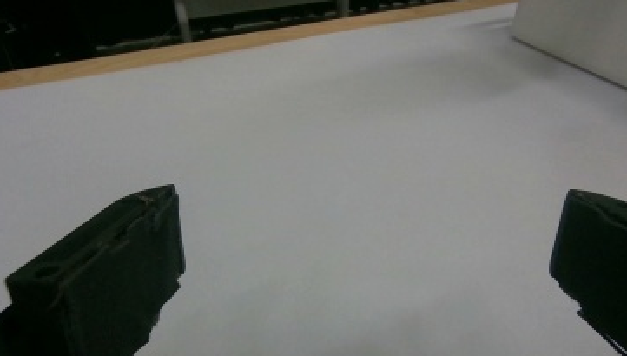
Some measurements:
Prompt: Depth of pixel <452, 318> from the viewer?
Response: Pixel <452, 318> sits 175 millimeters from the camera.

Prompt: At which pixel can you see a white box, and how far away, in millimetres?
Response: <612, 39>, 343 millimeters

Prompt: Which has the lower depth value, pixel <230, 122> or pixel <230, 16>?
Response: Comparing how far pixel <230, 122> and pixel <230, 16> are from the camera, the nearer is pixel <230, 122>.

